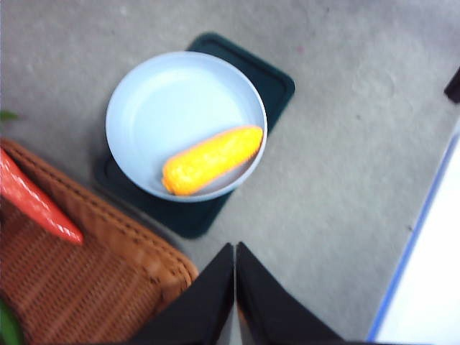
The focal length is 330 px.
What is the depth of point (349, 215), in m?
0.426
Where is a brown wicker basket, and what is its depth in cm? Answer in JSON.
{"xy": [93, 281], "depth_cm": 37.2}
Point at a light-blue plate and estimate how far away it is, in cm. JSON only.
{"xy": [165, 100], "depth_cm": 45.9}
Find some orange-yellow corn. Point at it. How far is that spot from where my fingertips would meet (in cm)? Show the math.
Where the fingertips would meet: at (237, 251), depth ≈ 12.3 cm
Orange-yellow corn: at (212, 159), depth ≈ 39.5 cm
Forward = object depth − fingertip depth = 39.5 − 12.3 = 27.2 cm
Right of the fingertips ≈ -2.9 cm
Down from the fingertips ≈ -4.6 cm
Total distance = √(forward² + right² + down²) = √(27.2² + (-2.9)² + (-4.6)²) = 27.7 cm
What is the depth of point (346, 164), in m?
0.449
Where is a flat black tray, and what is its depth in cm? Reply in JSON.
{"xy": [277, 80], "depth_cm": 47.9}
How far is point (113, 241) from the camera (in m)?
0.367
